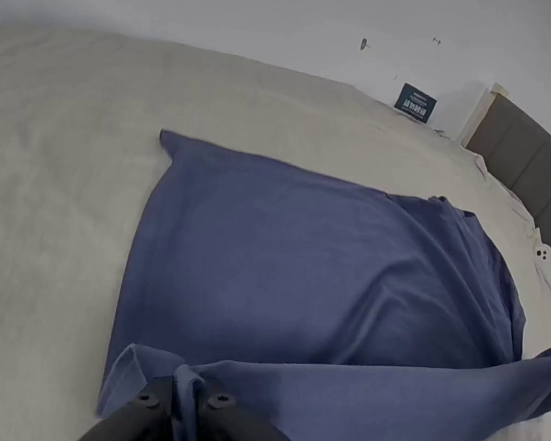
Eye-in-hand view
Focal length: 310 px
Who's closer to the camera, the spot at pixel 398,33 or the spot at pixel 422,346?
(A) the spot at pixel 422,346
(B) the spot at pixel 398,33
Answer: A
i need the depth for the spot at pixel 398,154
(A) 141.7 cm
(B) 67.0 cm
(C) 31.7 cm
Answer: B
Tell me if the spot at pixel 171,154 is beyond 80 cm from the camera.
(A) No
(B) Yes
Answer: A
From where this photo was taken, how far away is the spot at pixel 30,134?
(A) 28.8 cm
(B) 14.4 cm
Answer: A
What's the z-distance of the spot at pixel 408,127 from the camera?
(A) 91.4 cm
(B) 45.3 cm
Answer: A
